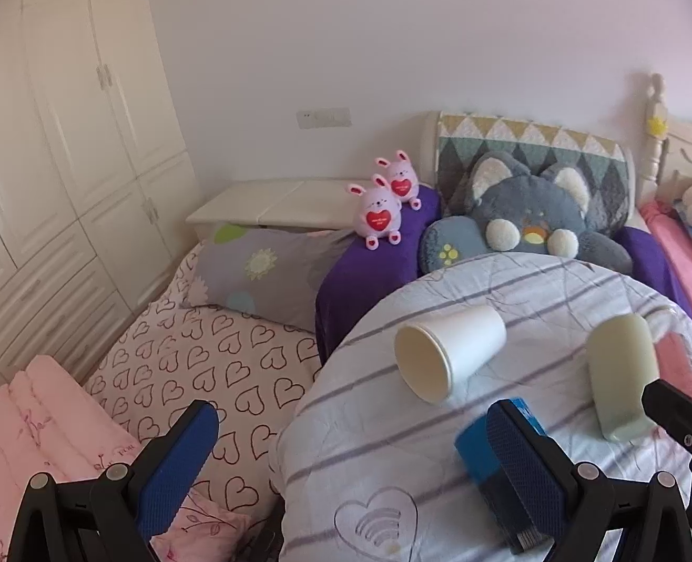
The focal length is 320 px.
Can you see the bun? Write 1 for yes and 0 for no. 0
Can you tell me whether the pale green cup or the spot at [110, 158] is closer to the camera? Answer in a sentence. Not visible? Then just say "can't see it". Of the pale green cup and the spot at [110, 158], the lower depth value goes to the pale green cup.
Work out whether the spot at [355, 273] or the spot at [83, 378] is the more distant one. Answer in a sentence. Of the spot at [355, 273] and the spot at [83, 378], the one with the larger depth is the spot at [83, 378].
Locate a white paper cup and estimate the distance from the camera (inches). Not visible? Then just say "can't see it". [449, 355], 9.7 inches
